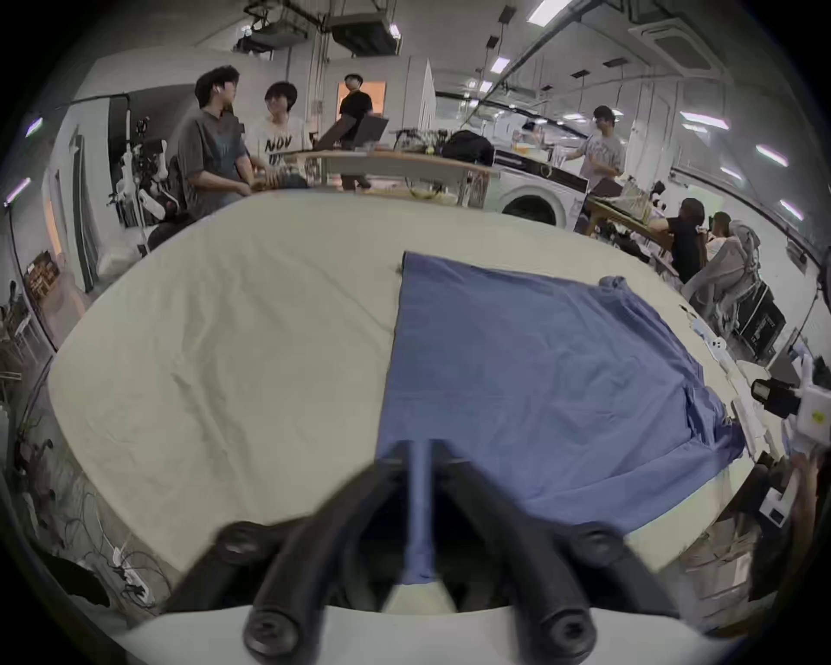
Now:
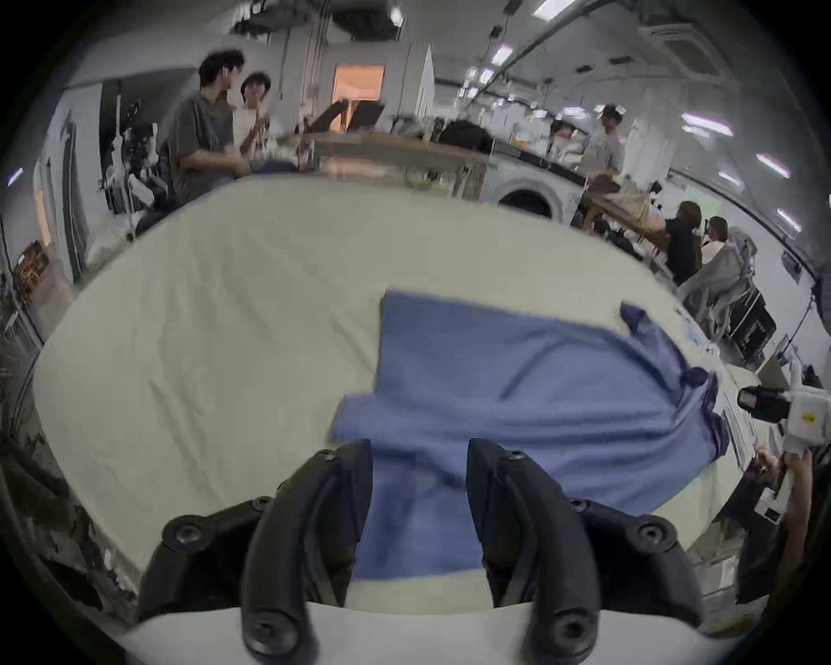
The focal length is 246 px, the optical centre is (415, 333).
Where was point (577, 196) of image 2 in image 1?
[579, 200]
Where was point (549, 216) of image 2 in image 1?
[553, 222]
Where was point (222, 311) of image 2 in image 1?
[243, 312]
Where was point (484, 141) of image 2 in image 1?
[485, 151]
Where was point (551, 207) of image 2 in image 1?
[554, 213]
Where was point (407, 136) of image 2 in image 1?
[411, 150]
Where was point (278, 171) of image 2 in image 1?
[287, 186]
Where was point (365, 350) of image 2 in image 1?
[382, 341]
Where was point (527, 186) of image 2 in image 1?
[530, 193]
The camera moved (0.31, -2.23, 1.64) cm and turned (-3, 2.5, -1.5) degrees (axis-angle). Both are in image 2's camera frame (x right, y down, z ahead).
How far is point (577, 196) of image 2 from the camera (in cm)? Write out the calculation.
In image 1: (579, 200)
Lens distortion: too large to triangulate
Depth by eye ≈ 105.2 cm
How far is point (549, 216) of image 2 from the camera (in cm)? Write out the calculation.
In image 1: (553, 222)
Lens distortion: too large to triangulate
Depth by eye ≈ 118.2 cm
